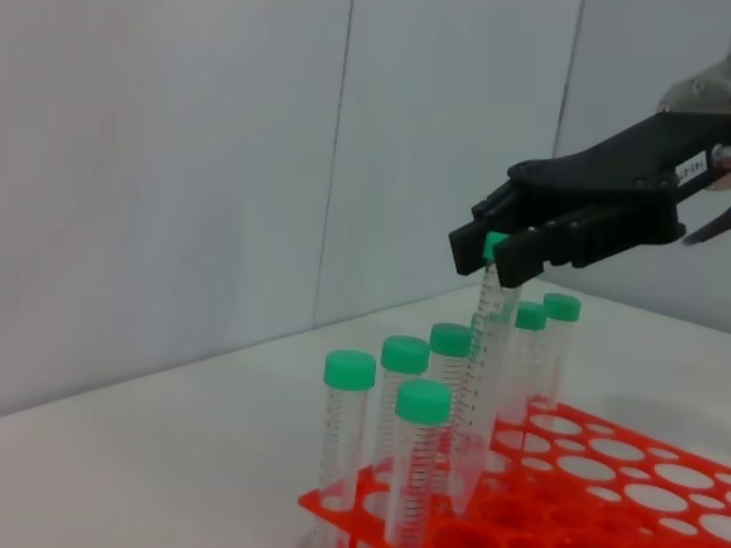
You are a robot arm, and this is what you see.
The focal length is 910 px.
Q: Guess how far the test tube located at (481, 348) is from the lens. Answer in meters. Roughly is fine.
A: About 0.39 meters.
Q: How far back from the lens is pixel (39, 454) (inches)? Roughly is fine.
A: About 19 inches.
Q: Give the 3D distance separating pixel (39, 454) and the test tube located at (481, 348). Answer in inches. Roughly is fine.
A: About 10 inches.
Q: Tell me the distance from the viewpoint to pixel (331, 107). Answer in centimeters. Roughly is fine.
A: About 68 centimeters.
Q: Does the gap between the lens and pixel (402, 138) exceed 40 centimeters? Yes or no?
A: Yes.
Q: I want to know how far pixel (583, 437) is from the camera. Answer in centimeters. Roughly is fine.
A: About 49 centimeters.
